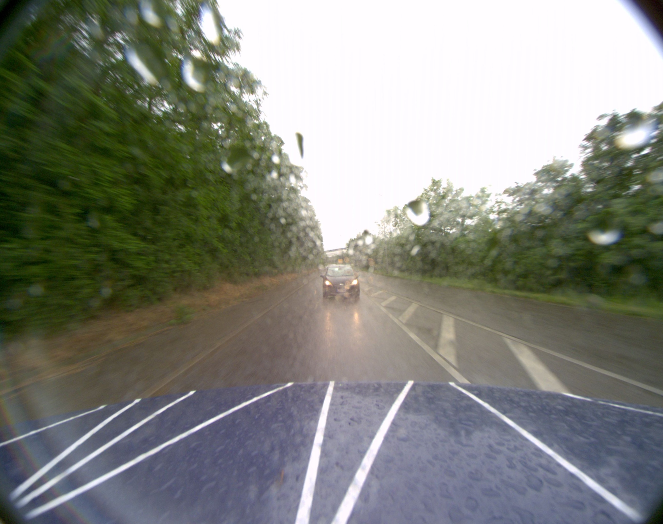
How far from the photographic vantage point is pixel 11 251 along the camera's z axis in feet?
11.9

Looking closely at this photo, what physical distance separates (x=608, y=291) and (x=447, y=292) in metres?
5.45

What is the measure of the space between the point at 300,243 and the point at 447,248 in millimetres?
25590

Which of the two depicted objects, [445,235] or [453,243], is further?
[453,243]

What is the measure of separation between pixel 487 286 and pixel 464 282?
2.11m

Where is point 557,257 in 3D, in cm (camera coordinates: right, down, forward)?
(859, -26, 891)

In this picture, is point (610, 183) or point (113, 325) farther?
point (610, 183)

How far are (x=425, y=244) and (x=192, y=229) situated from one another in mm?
17518

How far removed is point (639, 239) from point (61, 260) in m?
16.4

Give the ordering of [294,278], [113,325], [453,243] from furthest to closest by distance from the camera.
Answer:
[294,278], [453,243], [113,325]

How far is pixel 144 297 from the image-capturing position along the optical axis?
6.26 m

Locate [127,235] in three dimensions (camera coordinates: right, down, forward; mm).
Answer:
(-5425, -765, 6153)

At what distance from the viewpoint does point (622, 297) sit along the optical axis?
772cm

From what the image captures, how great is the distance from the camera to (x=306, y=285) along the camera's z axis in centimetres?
1769

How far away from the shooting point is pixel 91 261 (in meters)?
4.81

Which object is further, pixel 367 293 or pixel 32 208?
pixel 367 293

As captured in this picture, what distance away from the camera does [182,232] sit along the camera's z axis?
7.57 meters

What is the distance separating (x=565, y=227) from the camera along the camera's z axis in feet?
39.5

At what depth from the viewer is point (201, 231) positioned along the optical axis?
26.6 feet

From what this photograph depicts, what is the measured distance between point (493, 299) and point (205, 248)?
509 inches

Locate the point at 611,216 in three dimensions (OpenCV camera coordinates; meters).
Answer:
(9.78, -1.68, 8.16)

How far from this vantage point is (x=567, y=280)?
9409mm

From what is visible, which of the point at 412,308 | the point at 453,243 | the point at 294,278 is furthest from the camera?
the point at 294,278
